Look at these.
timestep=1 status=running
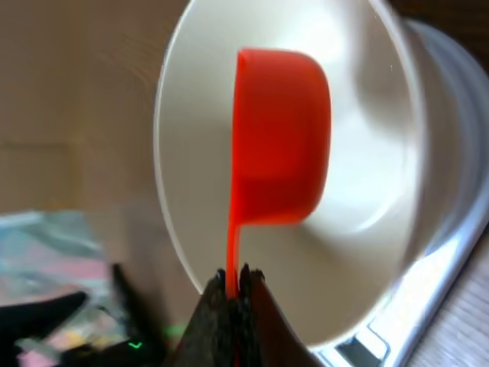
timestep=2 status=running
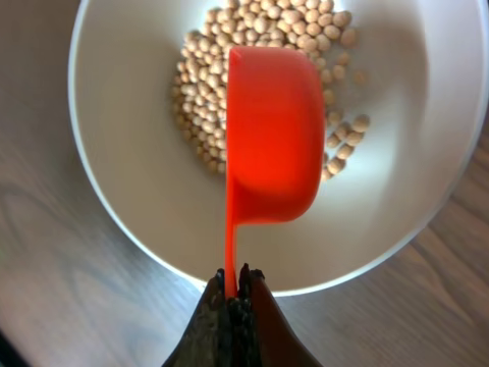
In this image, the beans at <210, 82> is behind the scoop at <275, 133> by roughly 3.8 inches.
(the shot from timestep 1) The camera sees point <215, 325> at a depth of 2.6 inches.
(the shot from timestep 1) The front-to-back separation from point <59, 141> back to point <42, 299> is 6.6 inches.
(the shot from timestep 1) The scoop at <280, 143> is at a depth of 3.6 inches.
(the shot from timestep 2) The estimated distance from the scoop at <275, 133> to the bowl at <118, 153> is 4.3 inches.
